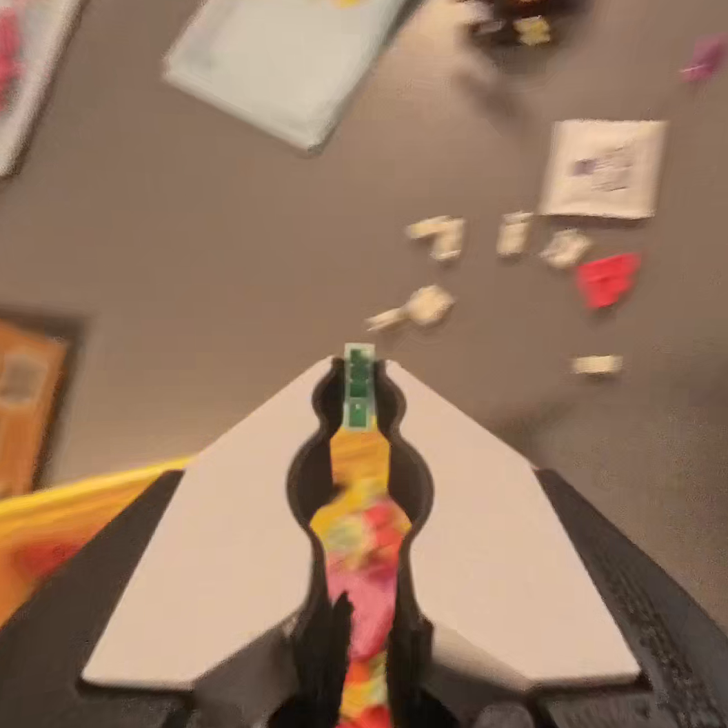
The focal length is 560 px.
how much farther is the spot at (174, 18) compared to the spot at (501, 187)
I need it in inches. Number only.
3.1

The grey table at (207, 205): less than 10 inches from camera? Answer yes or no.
No.

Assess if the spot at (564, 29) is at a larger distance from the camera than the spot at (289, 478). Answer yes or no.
Yes.

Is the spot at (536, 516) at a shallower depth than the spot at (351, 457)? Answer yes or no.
Yes.

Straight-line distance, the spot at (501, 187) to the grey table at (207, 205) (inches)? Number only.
7.1

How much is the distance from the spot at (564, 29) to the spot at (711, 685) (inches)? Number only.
14.3

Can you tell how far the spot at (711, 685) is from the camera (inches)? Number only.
2.3

